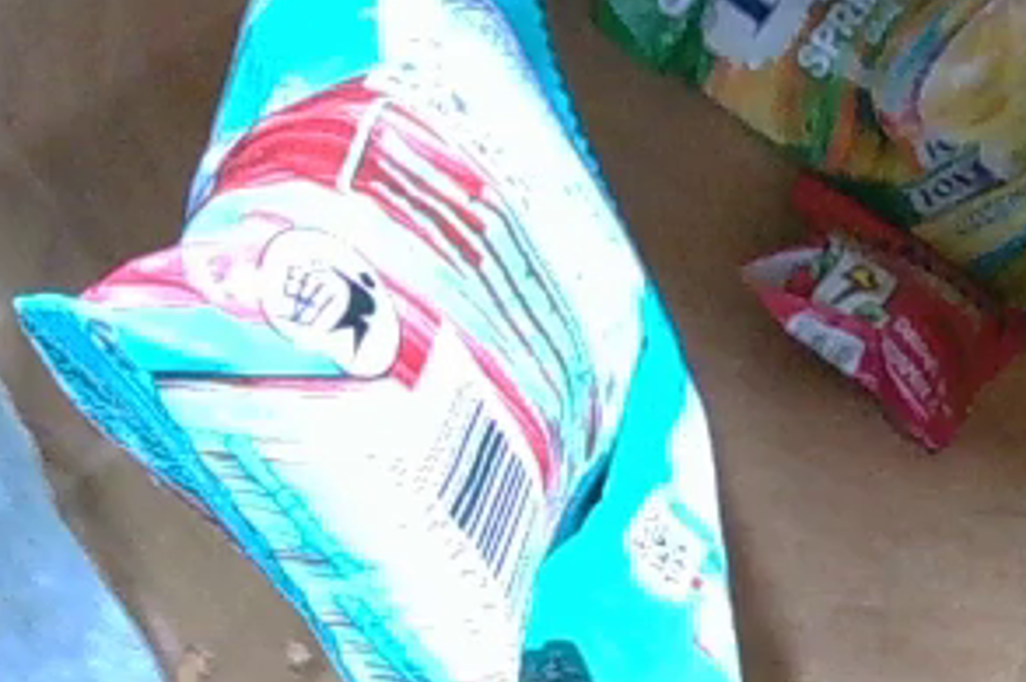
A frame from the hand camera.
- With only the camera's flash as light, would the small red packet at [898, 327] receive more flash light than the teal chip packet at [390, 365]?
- No.
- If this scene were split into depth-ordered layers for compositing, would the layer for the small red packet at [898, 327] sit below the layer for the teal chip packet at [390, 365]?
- Yes.
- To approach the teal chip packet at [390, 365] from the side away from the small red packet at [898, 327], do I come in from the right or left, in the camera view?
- Left.
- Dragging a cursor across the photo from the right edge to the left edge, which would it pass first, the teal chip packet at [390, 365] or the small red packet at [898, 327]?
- The small red packet.
